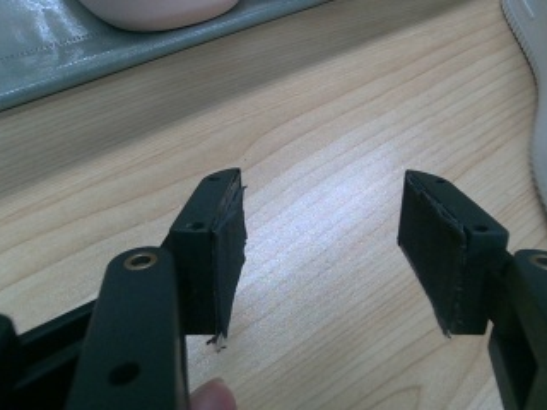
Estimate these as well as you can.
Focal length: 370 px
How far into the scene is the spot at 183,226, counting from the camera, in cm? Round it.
It's roughly 8 centimeters from the lens.
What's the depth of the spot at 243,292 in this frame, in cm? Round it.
That's 15 centimeters.
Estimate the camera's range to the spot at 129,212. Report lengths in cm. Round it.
About 16 centimeters from the camera.
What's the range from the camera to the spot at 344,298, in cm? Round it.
15 centimeters.
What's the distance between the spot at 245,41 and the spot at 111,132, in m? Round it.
About 0.09 meters.
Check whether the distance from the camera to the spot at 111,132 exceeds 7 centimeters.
Yes.
